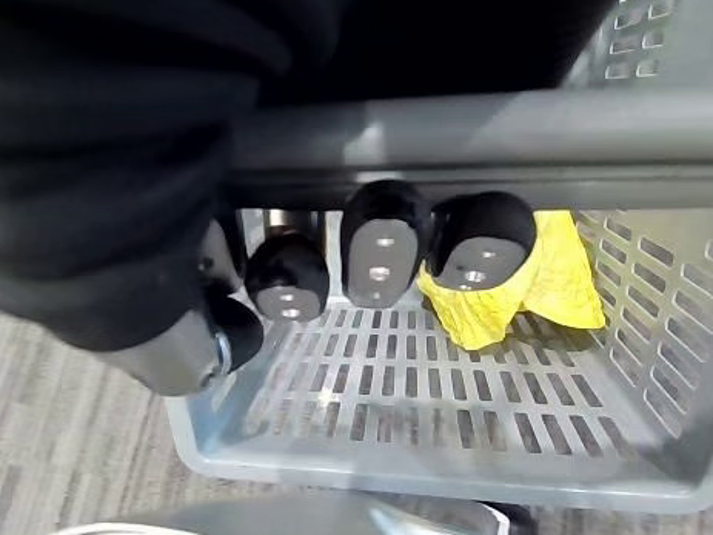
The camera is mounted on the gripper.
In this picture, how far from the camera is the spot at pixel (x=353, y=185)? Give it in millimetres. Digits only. 87
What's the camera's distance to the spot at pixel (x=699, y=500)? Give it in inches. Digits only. 9
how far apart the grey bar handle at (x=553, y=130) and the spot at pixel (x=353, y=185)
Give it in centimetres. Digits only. 3
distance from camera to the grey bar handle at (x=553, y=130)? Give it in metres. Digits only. 0.08
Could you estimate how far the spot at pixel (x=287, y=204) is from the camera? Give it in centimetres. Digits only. 9
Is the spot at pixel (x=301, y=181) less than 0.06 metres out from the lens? no
